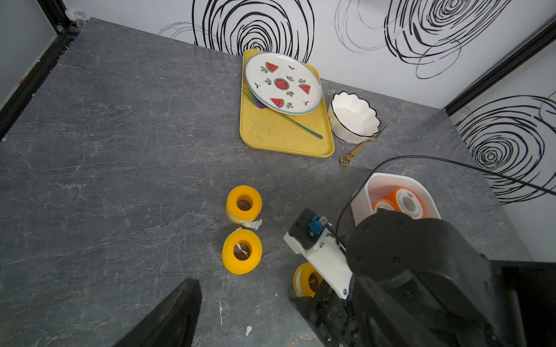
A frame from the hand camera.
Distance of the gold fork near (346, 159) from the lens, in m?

0.463 metres

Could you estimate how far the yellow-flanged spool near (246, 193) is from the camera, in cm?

32.9 centimetres

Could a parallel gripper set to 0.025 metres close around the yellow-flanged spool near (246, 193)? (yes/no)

No

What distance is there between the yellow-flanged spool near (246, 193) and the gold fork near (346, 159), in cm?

26.4 centimetres

